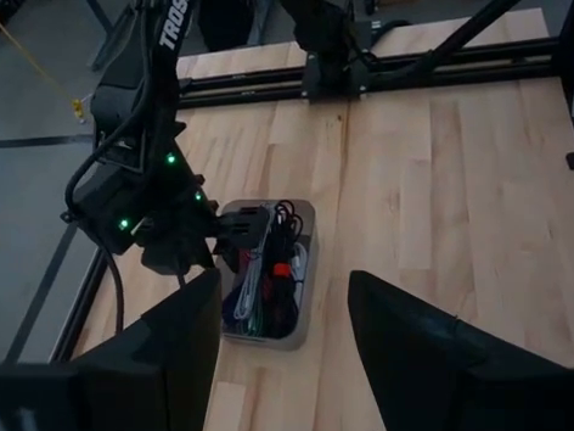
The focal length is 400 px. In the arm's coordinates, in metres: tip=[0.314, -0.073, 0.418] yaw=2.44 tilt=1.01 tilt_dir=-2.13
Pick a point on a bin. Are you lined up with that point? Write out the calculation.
Bin: pixel (270, 274)
Going straight down, the gripper lands: below the picture
Gap right in the picture ≈ -0.077 m
Gap up in the picture ≈ 0.217 m
Picture right, in the arm's axes = (cos(yaw), sin(yaw)) = (cos(2.44), sin(2.44)) = (-0.764, 0.645)
Picture up, in the arm's axes = (-sin(yaw), cos(yaw)) = (-0.645, -0.764)
Move = gap right * picture right + gap up * picture up = -0.077 * (-0.764, 0.645) + 0.217 * (-0.645, -0.764) = (-0.081, -0.215) m
Target = tip + move = (0.314, -0.073) + (-0.081, -0.215) = (0.233, -0.288) m
Distance to move = sqrt((-0.081)^2 + (-0.215)^2) = 0.230 m
Lined up (within 0.02 m)? 0.230 >= 0.02, so no
